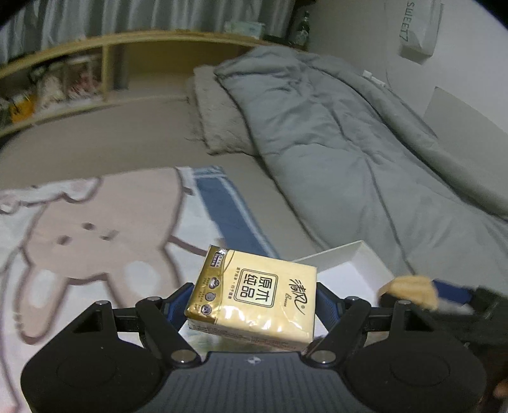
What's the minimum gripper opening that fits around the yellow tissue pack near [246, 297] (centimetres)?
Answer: 6.8 centimetres
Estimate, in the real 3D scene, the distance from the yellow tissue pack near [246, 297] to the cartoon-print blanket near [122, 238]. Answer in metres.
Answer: 0.289 metres
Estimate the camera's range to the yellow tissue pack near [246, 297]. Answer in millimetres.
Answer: 124 millimetres
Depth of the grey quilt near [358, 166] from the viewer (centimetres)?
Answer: 43.7 centimetres
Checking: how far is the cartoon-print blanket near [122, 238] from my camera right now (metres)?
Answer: 0.331 metres
